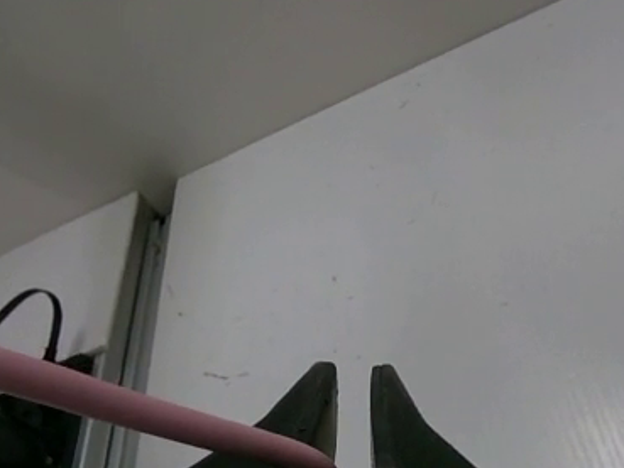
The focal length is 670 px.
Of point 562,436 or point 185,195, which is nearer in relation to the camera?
point 562,436

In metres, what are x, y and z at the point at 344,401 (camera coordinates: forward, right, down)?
(0.403, 0.020, 0.103)

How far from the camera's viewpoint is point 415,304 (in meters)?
0.42

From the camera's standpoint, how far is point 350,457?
14.72 inches

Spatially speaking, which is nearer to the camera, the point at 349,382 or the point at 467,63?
the point at 349,382

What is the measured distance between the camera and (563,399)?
1.089 feet

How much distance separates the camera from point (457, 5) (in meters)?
0.57

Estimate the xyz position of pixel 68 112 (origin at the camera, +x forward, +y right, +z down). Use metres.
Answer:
(0.626, -0.215, -0.107)

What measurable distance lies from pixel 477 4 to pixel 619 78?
15.3cm

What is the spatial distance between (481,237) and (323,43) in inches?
9.73

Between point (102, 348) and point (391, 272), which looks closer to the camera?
point (391, 272)

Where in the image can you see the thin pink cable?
(76,394)

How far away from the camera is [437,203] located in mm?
477

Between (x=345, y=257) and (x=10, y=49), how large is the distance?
1.090 feet

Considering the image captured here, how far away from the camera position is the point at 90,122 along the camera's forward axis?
633 mm

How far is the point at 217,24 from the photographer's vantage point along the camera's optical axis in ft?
1.89

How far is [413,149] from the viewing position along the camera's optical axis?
0.53 m

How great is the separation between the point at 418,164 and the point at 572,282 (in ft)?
0.58
